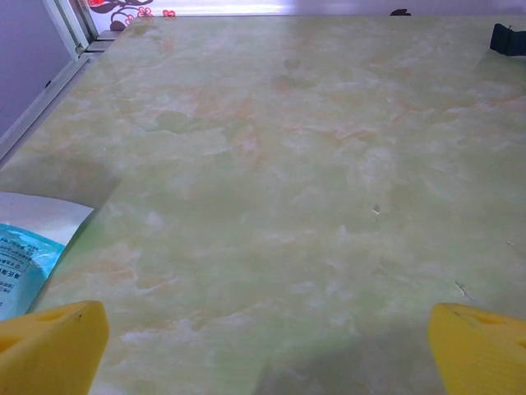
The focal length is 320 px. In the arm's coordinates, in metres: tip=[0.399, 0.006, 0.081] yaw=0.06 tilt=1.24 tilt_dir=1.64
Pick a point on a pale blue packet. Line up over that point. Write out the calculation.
Pale blue packet: pixel (25, 247)
Going straight down, the gripper lands at: (272, 362)
Offset right in the picture ~ -0.136 m
Offset up in the picture ~ 0.053 m
Picture right, in the arm's axes = (cos(yaw), sin(yaw)) = (cos(0.06), sin(0.06)) = (0.998, 0.060)
Picture up, in the arm's axes = (-sin(yaw), cos(yaw)) = (-0.060, 0.998)
Move = offset right * picture right + offset up * picture up = -0.136 * (0.998, 0.060) + 0.053 * (-0.060, 0.998) = (-0.139, 0.045) m
New position = tip + move = (0.399, 0.006) + (-0.139, 0.045) = (0.260, 0.051) m
Distance to move = sqrt((-0.139)**2 + 0.045**2) = 0.146 m
Lined up before moving (within 0.02 m)? 0.146 >= 0.02, so no
